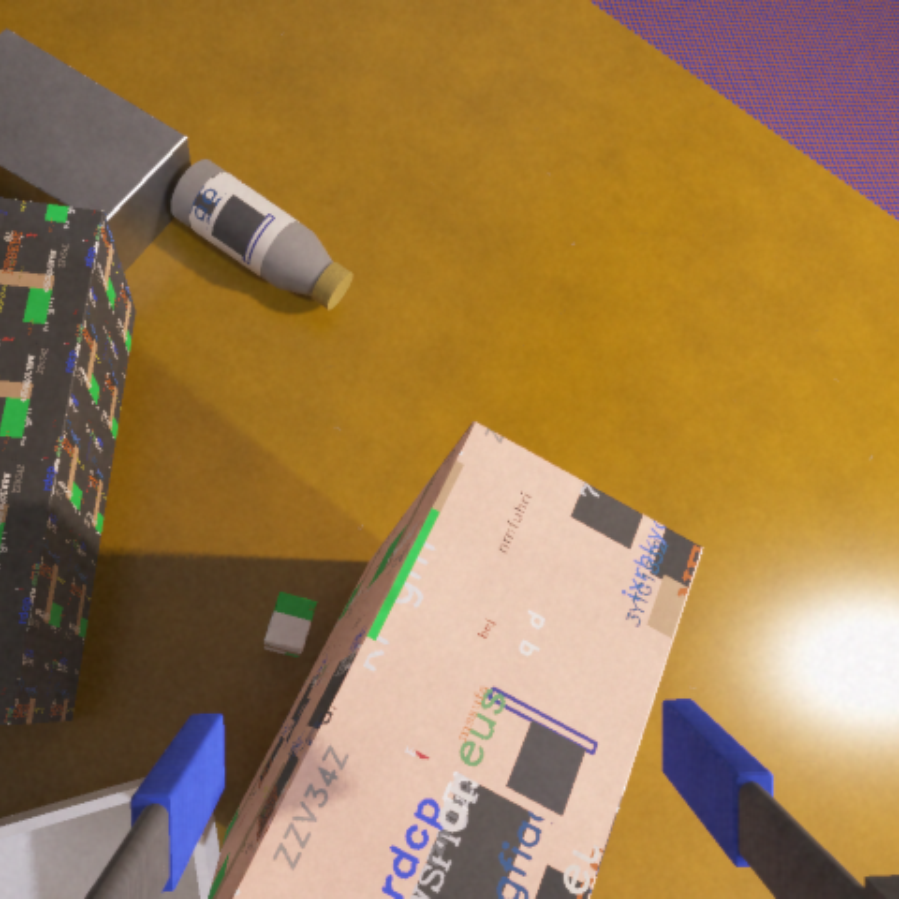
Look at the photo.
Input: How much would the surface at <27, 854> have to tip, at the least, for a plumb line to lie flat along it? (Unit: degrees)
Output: 90 degrees
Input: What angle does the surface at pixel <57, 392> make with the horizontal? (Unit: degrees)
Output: 0 degrees
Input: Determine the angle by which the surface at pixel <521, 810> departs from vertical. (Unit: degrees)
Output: 90 degrees
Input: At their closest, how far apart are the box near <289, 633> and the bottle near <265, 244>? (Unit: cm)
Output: 20 cm
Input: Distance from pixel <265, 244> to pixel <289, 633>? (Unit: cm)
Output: 25 cm
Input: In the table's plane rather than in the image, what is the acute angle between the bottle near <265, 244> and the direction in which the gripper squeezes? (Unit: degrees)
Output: 34 degrees
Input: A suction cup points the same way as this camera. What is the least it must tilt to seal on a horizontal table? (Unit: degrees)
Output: 24 degrees
